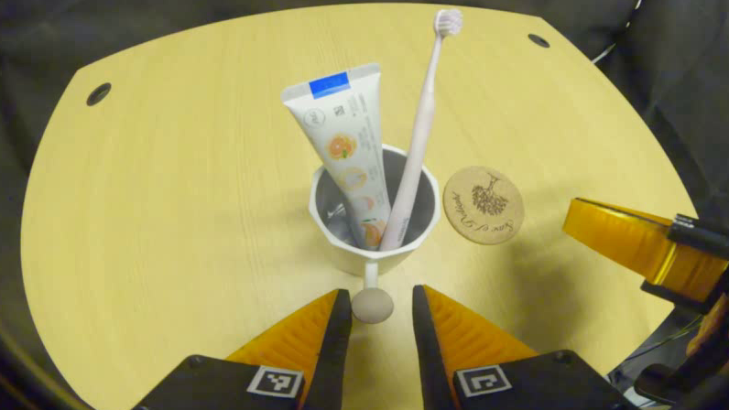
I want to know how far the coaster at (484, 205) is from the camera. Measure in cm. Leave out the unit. 26.0
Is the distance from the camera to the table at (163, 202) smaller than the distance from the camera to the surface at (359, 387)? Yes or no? no
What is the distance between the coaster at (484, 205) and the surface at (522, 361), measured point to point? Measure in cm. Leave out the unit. 20.9
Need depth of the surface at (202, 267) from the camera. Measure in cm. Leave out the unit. 21.9
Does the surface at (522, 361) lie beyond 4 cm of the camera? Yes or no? yes
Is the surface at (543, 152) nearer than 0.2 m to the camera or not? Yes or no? no
